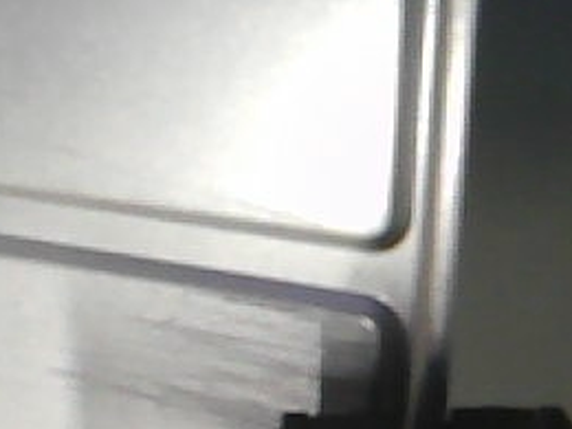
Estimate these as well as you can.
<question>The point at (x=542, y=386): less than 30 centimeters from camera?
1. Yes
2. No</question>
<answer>1</answer>
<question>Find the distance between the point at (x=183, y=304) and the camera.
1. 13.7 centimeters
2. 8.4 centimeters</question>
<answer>1</answer>
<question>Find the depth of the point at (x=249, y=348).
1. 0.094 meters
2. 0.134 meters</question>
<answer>2</answer>
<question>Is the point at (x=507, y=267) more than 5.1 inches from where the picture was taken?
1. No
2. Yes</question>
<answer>2</answer>
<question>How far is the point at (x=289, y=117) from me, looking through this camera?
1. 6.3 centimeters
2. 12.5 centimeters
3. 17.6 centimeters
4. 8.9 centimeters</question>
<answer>2</answer>
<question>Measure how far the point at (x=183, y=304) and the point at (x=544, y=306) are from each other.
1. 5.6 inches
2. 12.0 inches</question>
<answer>1</answer>
